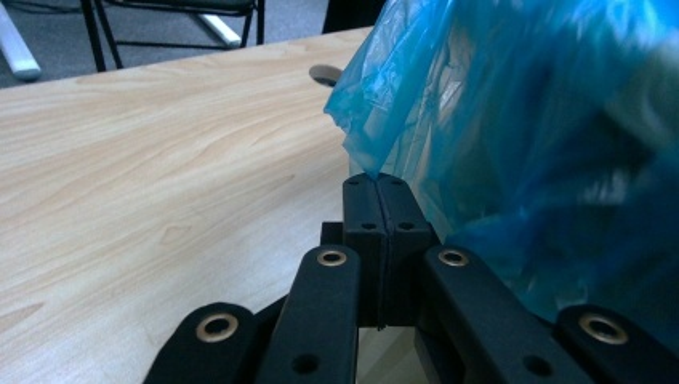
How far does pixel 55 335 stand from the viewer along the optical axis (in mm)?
175

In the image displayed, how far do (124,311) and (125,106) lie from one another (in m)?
0.186

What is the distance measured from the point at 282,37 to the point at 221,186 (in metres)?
1.661

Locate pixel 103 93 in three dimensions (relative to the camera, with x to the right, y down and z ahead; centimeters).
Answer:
(-20.4, -8.5, 29.8)

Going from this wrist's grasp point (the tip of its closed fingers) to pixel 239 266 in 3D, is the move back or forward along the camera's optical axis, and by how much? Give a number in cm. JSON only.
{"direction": "forward", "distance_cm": 11.1}

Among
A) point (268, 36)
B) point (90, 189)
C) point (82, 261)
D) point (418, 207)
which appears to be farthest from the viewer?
point (268, 36)

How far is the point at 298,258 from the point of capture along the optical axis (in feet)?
0.783

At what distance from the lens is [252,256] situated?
0.758 feet

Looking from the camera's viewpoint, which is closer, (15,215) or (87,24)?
(15,215)

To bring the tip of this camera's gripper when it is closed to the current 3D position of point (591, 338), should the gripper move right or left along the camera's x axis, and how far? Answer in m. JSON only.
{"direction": "right", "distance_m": 0.030}

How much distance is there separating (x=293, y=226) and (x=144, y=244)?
0.318 feet

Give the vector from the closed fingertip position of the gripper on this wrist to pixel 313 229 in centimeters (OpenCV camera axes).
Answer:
(-2.9, 2.0, 14.4)

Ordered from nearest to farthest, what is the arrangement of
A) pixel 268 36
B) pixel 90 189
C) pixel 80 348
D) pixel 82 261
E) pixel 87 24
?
pixel 80 348, pixel 82 261, pixel 90 189, pixel 87 24, pixel 268 36

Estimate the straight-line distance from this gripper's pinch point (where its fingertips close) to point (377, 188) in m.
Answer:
0.011

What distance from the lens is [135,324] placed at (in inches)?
7.38

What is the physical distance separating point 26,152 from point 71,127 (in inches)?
1.40

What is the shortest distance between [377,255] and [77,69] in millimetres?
1546

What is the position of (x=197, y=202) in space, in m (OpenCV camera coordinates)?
(-0.101, 0.007, 0.248)

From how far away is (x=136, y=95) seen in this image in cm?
30.7

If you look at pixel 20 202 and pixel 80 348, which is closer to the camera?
pixel 80 348

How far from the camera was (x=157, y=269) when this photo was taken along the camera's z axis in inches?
8.26

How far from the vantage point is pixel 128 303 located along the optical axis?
0.193 meters

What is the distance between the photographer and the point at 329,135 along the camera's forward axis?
0.336 meters

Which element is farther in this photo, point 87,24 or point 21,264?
point 87,24

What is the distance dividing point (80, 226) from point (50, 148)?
0.255 ft

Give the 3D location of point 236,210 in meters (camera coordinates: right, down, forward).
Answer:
(-0.075, 0.013, 0.252)

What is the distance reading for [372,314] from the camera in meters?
0.083
